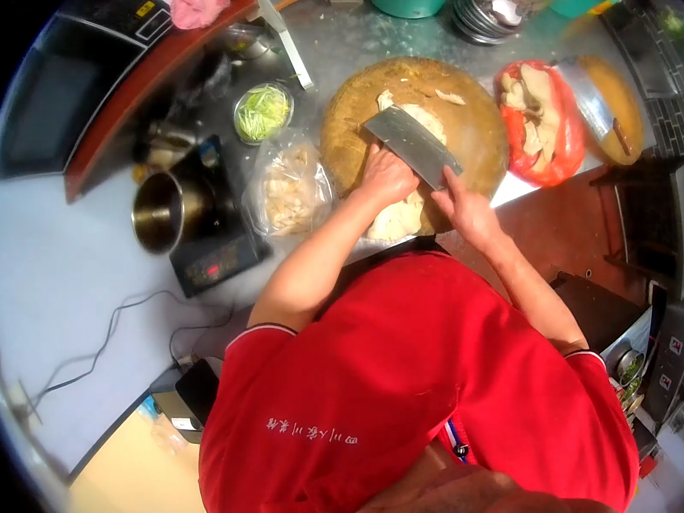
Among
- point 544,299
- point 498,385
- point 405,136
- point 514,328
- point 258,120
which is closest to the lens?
point 498,385

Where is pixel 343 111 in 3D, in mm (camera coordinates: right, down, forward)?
(-5, -296, 480)

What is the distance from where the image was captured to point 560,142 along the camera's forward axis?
17.20 inches

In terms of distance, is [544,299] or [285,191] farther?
[285,191]

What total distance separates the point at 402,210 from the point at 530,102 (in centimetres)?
45.9

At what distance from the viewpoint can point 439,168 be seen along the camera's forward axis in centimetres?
44.1

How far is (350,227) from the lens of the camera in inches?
16.41

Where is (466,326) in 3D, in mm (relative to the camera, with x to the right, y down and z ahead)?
(125, 72, 241)

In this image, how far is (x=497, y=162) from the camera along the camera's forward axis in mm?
447

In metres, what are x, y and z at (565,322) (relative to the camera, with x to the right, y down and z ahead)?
(0.342, 0.103, 0.290)

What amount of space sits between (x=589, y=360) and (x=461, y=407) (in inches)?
9.52

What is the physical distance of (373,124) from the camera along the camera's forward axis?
1.445ft

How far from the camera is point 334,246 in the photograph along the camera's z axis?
0.406 m

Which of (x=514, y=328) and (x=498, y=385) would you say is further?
(x=514, y=328)

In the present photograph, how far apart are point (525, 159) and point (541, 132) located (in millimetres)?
93

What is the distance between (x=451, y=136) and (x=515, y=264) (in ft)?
0.950

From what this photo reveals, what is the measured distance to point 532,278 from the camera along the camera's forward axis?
336 millimetres

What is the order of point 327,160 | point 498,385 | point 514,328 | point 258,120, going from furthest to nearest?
point 258,120, point 327,160, point 514,328, point 498,385

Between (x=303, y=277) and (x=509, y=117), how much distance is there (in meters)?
0.585

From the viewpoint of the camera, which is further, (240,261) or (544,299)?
(240,261)

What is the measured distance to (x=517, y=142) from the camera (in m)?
0.485

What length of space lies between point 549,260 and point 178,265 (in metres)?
1.933

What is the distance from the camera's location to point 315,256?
0.389 meters
